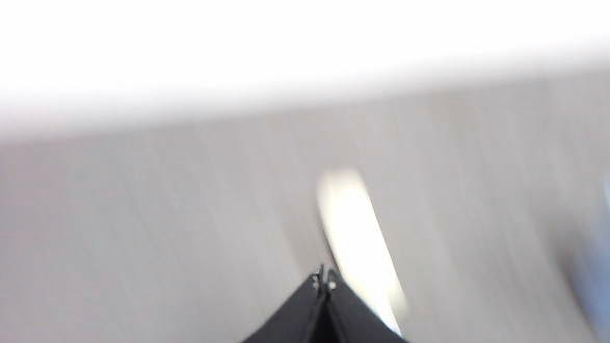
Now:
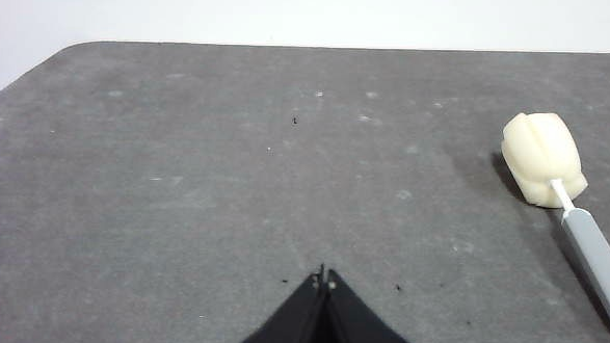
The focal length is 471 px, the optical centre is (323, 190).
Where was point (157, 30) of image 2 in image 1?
out of view
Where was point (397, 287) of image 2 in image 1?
out of view
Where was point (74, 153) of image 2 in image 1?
out of view
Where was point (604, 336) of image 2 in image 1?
out of view
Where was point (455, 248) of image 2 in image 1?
out of view
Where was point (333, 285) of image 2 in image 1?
on the gripper
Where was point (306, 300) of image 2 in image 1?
on the gripper
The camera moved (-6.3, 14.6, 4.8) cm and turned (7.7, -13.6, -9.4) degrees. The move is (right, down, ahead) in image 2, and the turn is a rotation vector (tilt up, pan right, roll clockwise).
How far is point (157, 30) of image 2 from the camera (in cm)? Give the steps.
Same point in image 1: out of view, so can't triangulate
Depth by eye ~ 71.1 cm
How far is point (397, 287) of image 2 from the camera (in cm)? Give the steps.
Same point in image 1: out of view, so can't triangulate
Depth by eye ~ 30.0 cm
